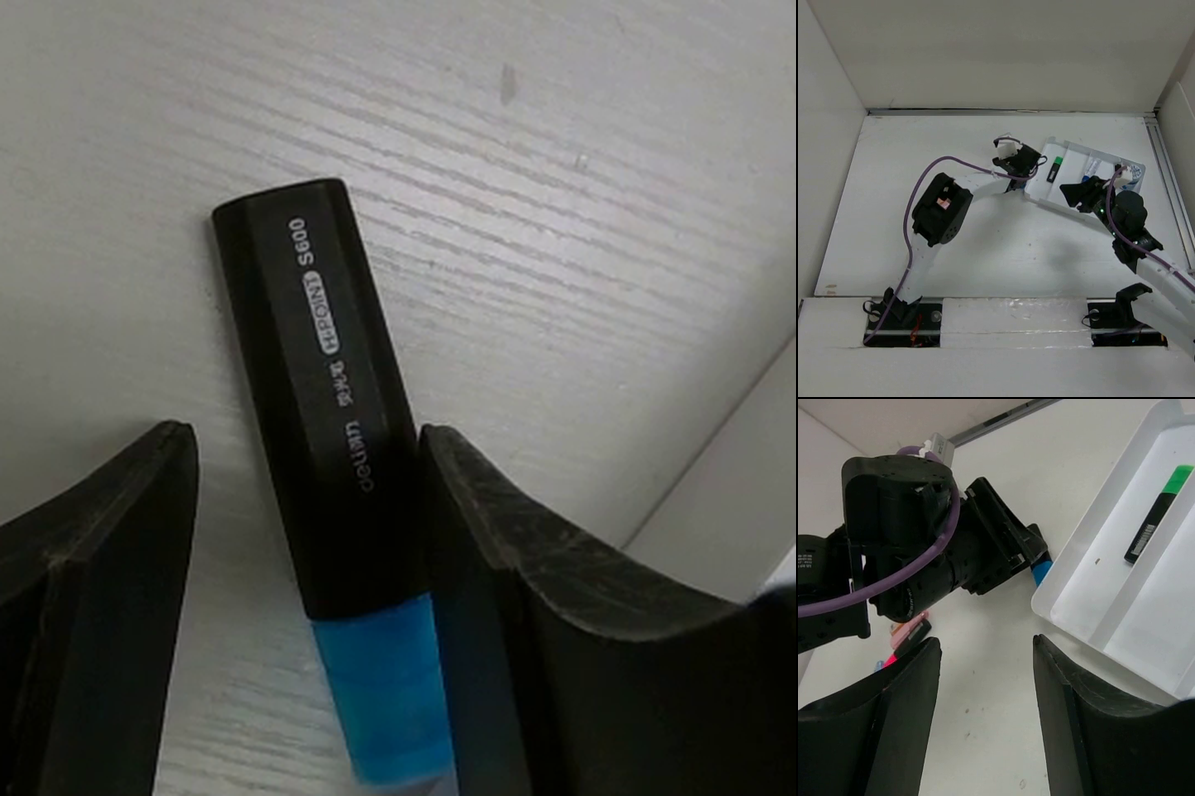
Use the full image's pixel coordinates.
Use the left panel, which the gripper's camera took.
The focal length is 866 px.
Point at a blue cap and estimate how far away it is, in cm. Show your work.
Position in the image: (384, 693)
Edge pixels: (370, 615), (413, 784)
Apparent size = √((413 - 370)² + (784 - 615)²) = 174 px
True size ≈ 3.0 cm
Distance = focal length × true size / apparent size = 866 × 3.0 / 174 = 14.9 cm
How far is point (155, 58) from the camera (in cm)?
15.0
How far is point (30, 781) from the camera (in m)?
0.073
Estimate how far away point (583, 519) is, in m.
0.168
